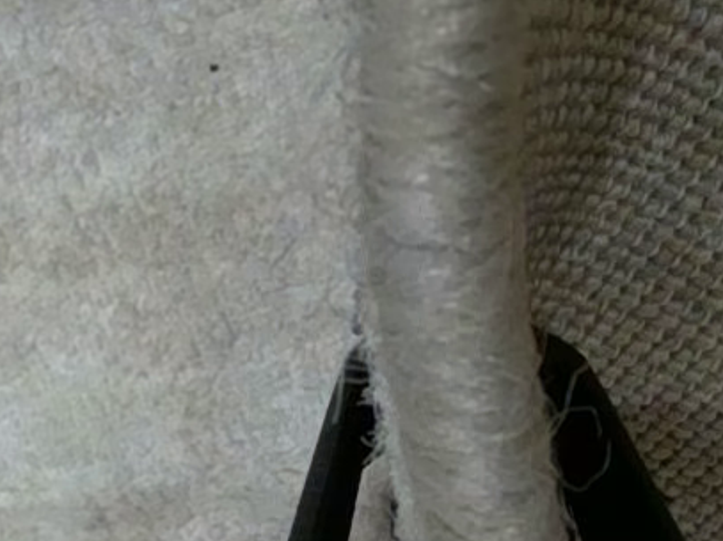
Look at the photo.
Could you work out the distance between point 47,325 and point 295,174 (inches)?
3.3

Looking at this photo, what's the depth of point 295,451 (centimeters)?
31.0

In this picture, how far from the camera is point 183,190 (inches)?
10.8

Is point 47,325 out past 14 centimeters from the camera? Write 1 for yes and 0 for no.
1

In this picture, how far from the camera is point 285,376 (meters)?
0.297

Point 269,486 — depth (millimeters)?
318

